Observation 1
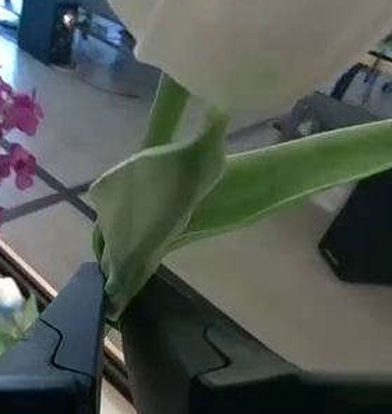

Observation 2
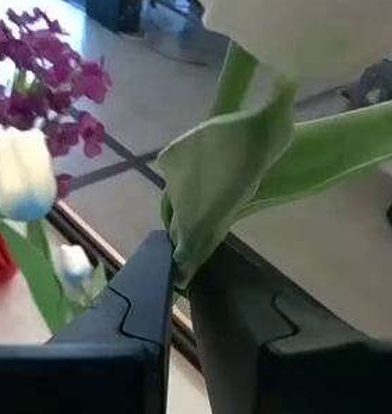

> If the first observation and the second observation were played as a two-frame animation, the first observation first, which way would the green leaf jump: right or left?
right
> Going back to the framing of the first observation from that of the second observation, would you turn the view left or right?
right
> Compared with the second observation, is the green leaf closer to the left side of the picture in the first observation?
yes
